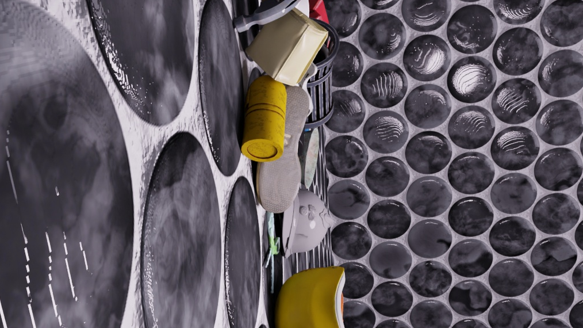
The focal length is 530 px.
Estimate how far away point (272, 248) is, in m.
1.076
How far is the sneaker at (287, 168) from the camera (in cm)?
101.4
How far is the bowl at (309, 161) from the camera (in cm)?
133.1
